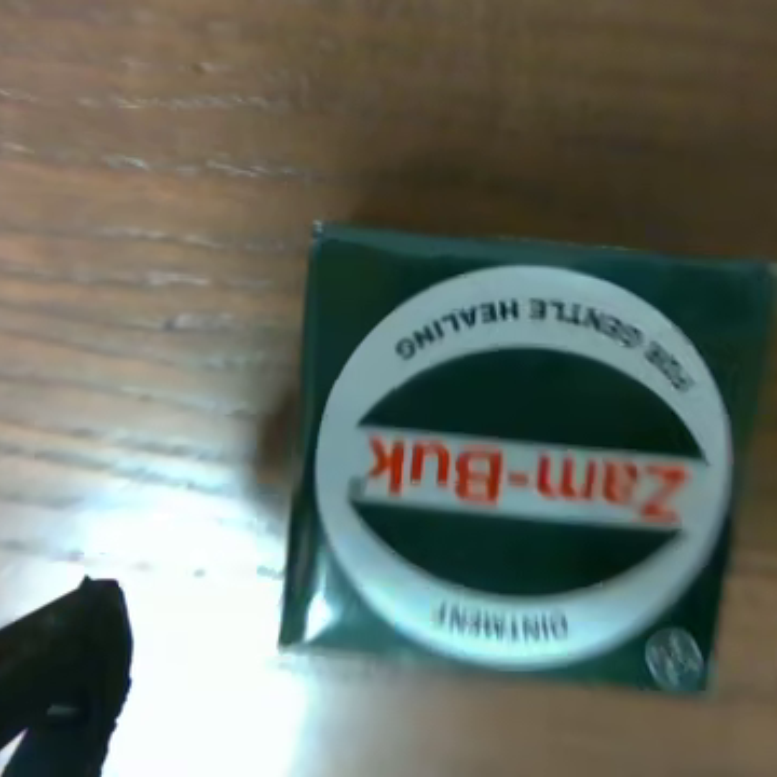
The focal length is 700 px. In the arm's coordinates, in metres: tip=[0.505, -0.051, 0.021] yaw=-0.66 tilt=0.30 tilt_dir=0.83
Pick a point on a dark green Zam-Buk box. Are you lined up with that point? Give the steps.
Dark green Zam-Buk box: at (519, 493)
Spot straight below the gripper: (456, 635)
Gap right in the image ≈ 0.008 m
Gap up in the image ≈ 0.020 m
Image right, in the arm's axes = (cos(yaw), sin(yaw)) = (cos(-0.66), sin(-0.66)) = (0.790, -0.613)
Image up, in the arm's axes = (-sin(yaw), cos(yaw)) = (0.613, 0.790)
Move = gap right * image right + gap up * image up = 0.008 * (0.790, -0.613) + 0.020 * (0.613, 0.790) = (0.019, 0.011) m
Goal = tip + move = (0.505, -0.051) + (0.019, 0.011) = (0.524, -0.040) m
Length of the move = sqrt(0.019^2 + 0.011^2) = 0.022 m
Lined up (within 0.02 m)? 0.022 >= 0.02, so no
